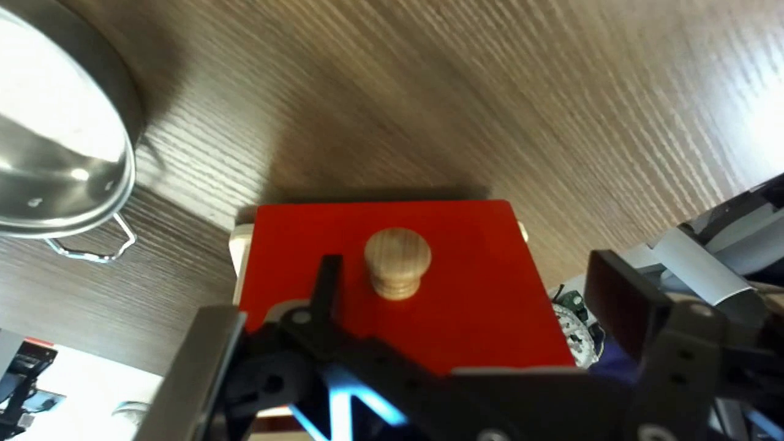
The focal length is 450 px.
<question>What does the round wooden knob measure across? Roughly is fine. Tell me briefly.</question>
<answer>I'd say 23 mm.</answer>
